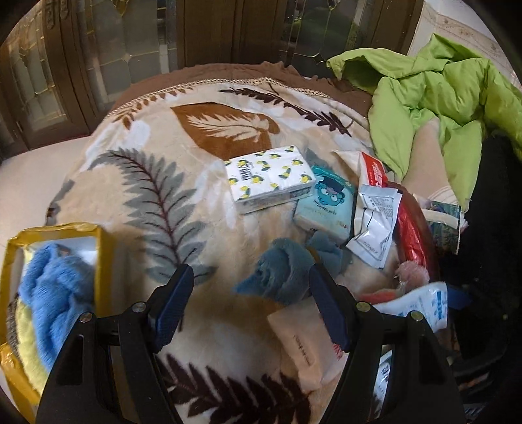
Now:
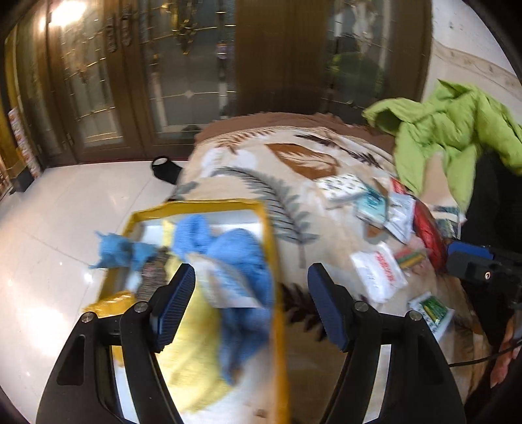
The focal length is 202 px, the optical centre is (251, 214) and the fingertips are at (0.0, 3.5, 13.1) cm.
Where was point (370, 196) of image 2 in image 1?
[324, 188]
